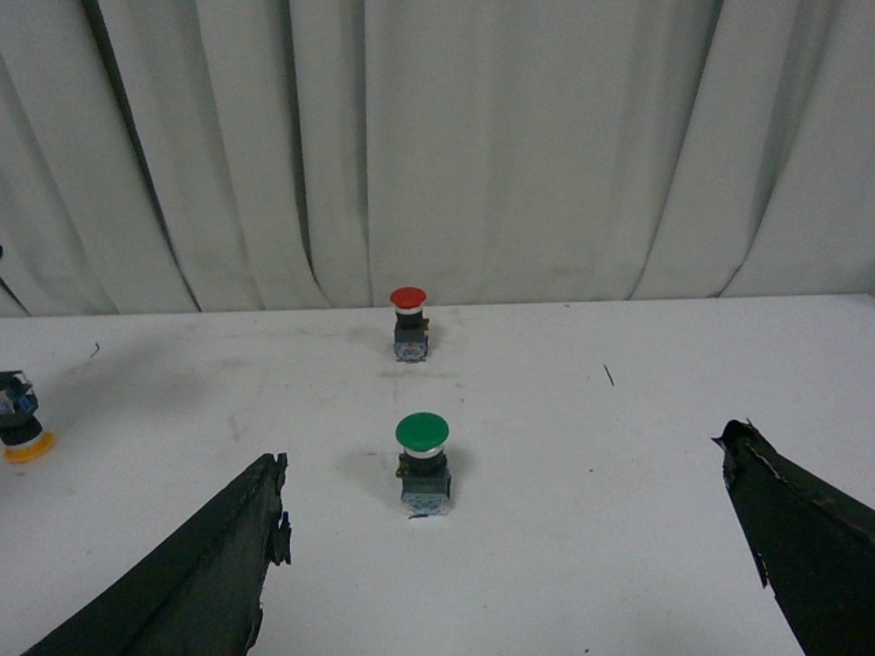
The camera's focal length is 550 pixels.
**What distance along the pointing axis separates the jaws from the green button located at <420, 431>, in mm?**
223 millimetres

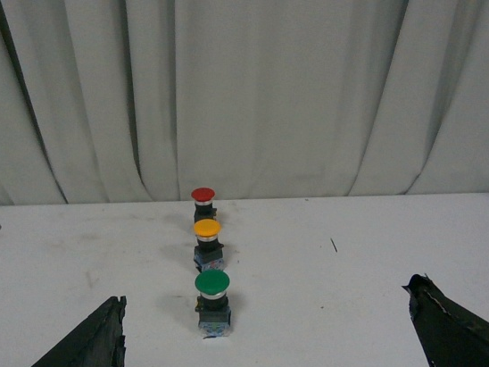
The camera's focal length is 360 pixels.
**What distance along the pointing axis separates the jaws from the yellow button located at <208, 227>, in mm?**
336 millimetres

